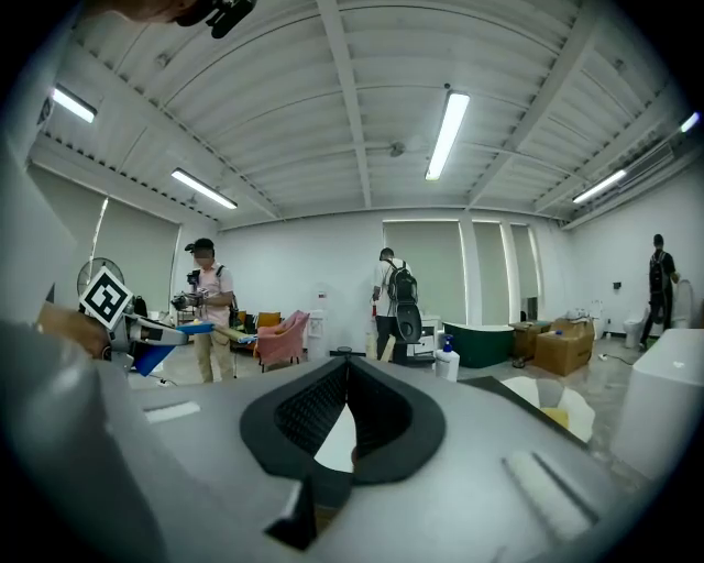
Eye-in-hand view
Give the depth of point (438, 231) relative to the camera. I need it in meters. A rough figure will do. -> 2.86 m
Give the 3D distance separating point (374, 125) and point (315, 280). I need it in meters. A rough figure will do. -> 2.49 m
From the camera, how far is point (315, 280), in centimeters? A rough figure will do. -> 301 cm
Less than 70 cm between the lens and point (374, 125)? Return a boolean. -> False
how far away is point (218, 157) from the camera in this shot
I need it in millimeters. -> 1551 mm
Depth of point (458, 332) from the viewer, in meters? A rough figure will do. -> 2.02 m
